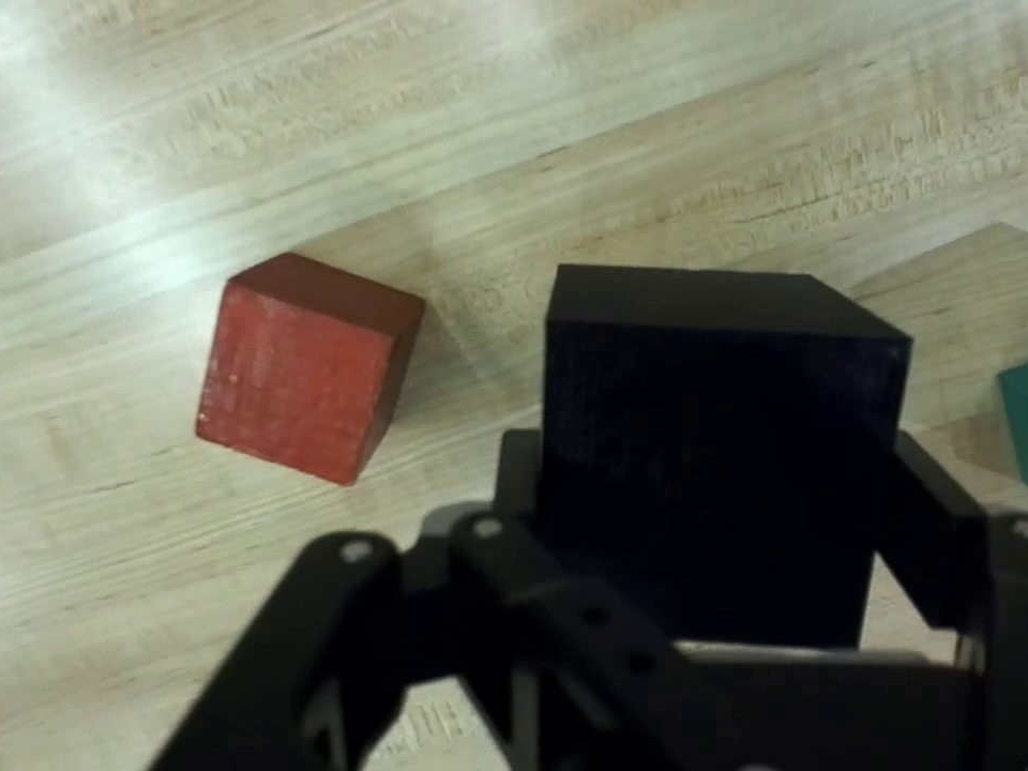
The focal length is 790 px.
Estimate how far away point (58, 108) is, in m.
0.25
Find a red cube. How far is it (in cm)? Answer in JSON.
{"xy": [317, 328], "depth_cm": 22.2}
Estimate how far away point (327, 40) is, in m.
0.24
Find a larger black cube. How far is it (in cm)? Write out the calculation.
Location: (726, 373)
Edge pixels: (543, 443), (884, 466)
Span in pixels = sqrt((884 - 543)^2 + (466 - 443)^2) = 342 px
Actual span ≈ 6.3 cm
Depth = focal length * actual span / span in pixels = 790 * 6.3 / 342 = 14.6 cm
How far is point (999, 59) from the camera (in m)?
0.24
